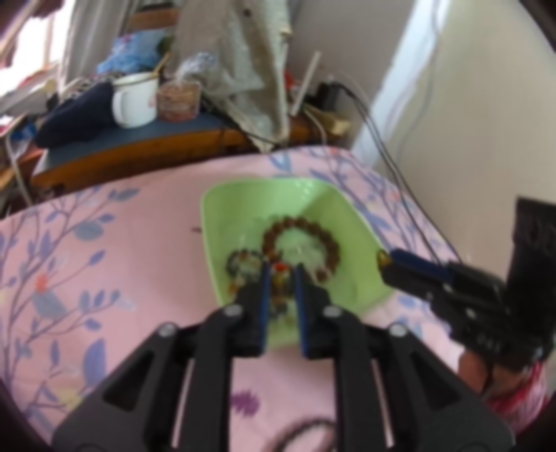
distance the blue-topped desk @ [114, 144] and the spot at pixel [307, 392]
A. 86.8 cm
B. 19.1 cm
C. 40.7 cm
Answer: C
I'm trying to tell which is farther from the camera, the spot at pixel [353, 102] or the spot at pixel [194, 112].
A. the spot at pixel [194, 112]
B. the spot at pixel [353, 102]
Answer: B
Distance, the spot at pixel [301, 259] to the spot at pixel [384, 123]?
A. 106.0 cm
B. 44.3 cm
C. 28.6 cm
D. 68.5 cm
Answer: B
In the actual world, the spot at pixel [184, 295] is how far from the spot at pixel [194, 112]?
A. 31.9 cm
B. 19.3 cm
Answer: A
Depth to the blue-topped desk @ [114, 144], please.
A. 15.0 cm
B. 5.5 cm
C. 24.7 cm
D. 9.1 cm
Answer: C
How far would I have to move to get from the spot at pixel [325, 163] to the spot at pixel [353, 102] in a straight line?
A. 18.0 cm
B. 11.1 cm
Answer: A
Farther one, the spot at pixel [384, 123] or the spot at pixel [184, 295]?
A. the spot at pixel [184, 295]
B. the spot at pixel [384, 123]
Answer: B
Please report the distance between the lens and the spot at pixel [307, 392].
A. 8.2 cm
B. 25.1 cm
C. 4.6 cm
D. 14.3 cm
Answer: D
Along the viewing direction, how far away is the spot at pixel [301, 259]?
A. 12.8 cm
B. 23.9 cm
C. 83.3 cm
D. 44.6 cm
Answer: B
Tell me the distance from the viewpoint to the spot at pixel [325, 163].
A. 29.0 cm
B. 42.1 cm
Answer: B
